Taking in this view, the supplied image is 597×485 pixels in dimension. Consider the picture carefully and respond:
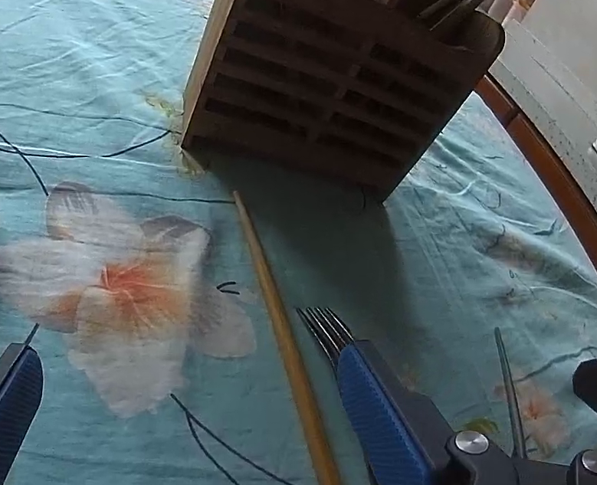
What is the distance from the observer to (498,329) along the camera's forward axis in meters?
0.284

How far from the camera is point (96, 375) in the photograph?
0.152 metres

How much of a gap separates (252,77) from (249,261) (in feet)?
0.299

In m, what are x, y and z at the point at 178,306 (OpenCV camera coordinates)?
(-0.048, 0.026, 0.187)

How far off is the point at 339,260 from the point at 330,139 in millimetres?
69

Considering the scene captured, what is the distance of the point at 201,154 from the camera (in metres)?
0.252

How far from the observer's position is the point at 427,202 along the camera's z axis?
333 mm

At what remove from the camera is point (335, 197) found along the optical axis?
28.5 centimetres

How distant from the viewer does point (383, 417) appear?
9.5cm

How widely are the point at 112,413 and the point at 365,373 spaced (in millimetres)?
92

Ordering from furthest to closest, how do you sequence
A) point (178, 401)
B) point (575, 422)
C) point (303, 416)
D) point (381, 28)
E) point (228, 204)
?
1. point (575, 422)
2. point (228, 204)
3. point (381, 28)
4. point (303, 416)
5. point (178, 401)

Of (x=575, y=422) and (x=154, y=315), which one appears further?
(x=575, y=422)

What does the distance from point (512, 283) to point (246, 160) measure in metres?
0.217

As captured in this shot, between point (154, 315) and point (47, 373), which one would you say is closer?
point (47, 373)

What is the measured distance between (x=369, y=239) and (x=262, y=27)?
13.3 cm

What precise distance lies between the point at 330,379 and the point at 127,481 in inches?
3.83

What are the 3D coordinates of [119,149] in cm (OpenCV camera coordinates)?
(-9.0, -4.8, 22.5)

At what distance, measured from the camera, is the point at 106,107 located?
0.784 ft

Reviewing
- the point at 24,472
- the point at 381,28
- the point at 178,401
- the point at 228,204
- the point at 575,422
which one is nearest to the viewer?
the point at 24,472

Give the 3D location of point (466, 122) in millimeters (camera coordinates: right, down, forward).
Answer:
(193, -129, 495)

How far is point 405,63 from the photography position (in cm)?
23.1

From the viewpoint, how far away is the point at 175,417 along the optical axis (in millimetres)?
157

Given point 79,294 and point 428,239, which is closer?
point 79,294
